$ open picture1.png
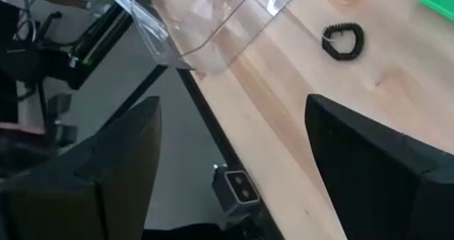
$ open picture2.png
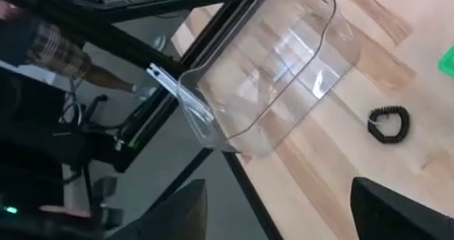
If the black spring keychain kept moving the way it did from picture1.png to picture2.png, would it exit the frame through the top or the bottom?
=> the bottom
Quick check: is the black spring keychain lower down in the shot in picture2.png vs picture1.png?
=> yes
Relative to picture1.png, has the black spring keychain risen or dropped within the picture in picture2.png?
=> dropped
